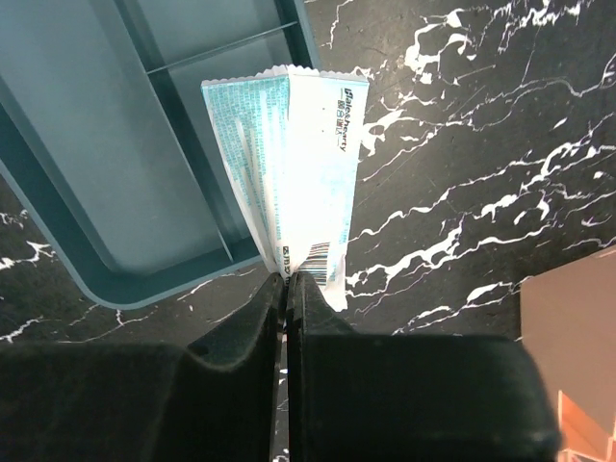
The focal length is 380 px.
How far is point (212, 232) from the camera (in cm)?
23.1
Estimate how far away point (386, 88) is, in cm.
22.1
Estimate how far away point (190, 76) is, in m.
0.197
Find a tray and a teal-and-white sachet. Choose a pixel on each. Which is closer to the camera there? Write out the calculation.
Tray: pixel (95, 144), depth ≈ 19.9 cm
Teal-and-white sachet: pixel (294, 164), depth ≈ 13.6 cm
Compare the depths: 13.6 < 19.9
Closer: teal-and-white sachet
